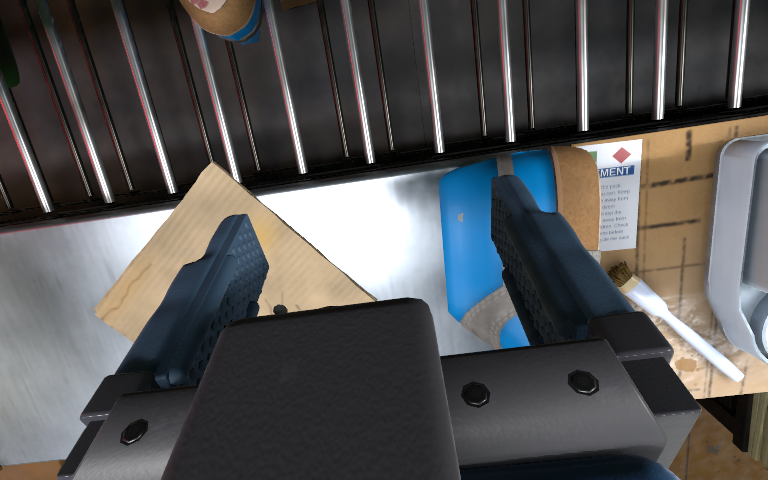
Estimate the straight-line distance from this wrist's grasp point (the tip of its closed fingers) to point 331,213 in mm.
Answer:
172

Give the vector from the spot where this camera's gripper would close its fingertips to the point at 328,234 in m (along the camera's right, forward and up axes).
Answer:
(-0.043, 0.172, -0.002)

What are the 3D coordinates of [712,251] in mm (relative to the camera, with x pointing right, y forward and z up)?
(265, 314, -9)

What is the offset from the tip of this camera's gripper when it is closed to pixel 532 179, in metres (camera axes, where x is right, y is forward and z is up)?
(0.103, 0.100, 0.034)

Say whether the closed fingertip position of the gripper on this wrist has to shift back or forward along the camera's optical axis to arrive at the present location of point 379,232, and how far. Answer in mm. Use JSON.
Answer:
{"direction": "forward", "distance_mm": 170}

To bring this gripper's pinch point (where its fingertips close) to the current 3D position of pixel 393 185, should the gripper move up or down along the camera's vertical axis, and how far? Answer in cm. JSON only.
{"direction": "up", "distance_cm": 3.8}

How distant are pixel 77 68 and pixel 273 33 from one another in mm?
520

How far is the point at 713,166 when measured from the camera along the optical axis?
0.994ft

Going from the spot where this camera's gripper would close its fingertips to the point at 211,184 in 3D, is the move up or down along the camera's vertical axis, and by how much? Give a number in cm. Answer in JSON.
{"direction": "up", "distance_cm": 3.9}

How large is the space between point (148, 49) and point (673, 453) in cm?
81.0

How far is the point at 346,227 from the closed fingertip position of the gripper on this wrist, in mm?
172

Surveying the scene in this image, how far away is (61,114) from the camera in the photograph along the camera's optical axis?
59.3 centimetres

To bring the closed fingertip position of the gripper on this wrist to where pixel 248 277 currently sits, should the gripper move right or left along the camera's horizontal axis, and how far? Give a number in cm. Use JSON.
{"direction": "left", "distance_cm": 4.6}

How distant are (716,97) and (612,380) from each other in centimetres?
81.4

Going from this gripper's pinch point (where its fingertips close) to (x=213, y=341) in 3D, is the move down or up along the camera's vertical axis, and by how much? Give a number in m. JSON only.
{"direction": "down", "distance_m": 0.036}

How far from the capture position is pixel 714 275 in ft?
1.035

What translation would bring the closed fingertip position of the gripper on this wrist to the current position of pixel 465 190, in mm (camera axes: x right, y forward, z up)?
(63, 120, 29)

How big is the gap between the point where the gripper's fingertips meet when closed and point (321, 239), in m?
0.180

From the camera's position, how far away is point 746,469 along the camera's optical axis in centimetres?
132.6

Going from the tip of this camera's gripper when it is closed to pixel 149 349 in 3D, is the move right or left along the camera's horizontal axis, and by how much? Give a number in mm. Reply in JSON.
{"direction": "left", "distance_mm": 55}
